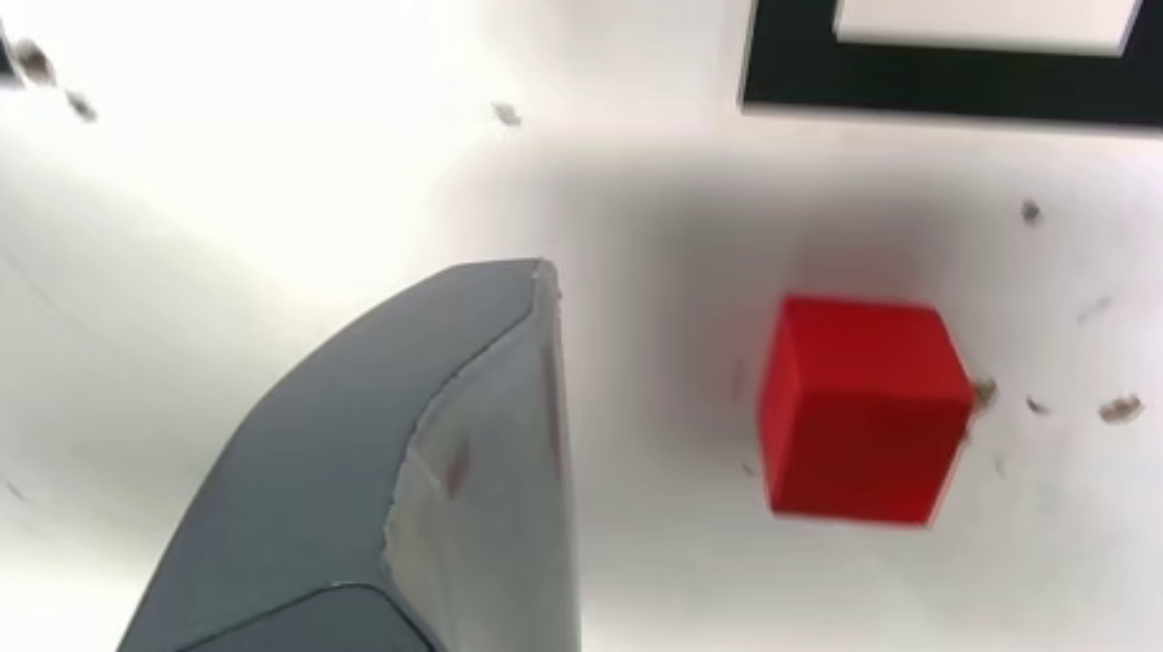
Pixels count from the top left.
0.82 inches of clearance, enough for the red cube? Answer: no
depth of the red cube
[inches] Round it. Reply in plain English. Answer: 9 inches.
